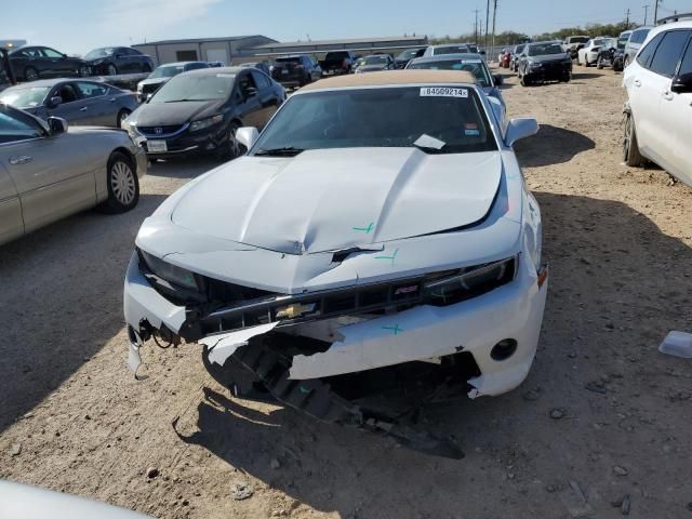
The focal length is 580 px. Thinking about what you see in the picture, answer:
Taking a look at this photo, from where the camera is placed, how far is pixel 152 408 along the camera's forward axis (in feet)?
10.2

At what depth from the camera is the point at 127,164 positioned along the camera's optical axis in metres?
7.03

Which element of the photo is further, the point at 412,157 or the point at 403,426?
the point at 412,157

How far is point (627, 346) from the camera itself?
339cm

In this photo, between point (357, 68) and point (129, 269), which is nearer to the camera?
point (129, 269)

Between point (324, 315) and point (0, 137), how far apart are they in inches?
180

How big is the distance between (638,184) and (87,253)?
610 cm

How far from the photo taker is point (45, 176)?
18.4 feet

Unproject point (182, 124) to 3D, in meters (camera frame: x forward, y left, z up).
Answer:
(9.10, 2.57, 2.11)

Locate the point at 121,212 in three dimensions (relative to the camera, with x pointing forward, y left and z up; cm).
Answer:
(692, 268, 56)

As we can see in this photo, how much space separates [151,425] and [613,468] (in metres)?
2.19

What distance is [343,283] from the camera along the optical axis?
2.33 m

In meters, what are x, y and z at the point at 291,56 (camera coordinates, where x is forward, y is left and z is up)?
(28.72, 2.70, 10.03)

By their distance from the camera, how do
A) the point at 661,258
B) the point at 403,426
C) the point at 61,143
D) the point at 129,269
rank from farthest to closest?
the point at 61,143 → the point at 661,258 → the point at 129,269 → the point at 403,426

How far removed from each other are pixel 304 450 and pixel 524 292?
1.24 m

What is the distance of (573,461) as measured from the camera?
253 cm

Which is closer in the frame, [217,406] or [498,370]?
[498,370]

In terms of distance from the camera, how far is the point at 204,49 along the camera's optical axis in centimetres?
6106

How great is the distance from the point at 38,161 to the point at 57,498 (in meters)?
4.83

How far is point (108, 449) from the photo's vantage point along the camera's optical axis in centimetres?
282

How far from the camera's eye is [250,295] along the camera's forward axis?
2.56 meters

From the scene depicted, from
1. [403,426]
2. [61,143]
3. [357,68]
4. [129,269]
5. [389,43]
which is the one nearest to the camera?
[403,426]

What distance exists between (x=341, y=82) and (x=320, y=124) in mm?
672
